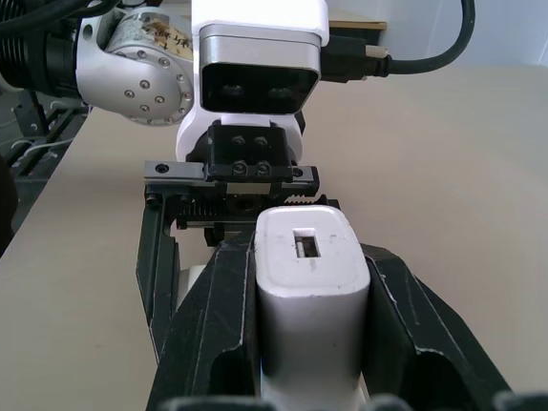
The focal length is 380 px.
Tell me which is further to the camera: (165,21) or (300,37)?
(165,21)

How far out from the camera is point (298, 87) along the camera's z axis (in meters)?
0.137

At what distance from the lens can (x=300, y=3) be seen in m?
0.123

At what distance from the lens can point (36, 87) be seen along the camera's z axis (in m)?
0.218

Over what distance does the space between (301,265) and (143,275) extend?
7.9cm

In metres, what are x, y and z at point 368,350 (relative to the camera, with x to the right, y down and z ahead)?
(0.018, 0.028, 0.073)

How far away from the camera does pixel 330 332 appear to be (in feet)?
0.232

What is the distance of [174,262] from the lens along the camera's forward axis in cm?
13.9

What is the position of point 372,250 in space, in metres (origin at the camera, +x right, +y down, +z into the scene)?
(0.022, 0.010, 0.083)

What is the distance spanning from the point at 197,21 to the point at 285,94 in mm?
41

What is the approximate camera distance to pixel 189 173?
0.159m

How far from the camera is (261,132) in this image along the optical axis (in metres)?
0.168

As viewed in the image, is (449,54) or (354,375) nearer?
(354,375)

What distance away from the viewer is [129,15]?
0.220 meters

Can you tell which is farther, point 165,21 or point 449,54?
point 165,21

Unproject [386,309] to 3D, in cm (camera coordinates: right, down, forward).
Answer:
(2.0, 1.8, 6.5)

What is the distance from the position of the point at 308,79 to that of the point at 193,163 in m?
0.062

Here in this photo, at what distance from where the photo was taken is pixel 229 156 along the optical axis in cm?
15.8

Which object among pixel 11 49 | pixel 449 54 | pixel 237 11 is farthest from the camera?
pixel 11 49

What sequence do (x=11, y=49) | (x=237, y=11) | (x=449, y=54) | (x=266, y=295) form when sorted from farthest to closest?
(x=11, y=49) → (x=449, y=54) → (x=237, y=11) → (x=266, y=295)

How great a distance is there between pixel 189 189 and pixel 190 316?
4.03 inches

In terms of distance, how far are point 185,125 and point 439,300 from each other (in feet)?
0.480

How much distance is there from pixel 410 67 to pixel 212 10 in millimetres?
86
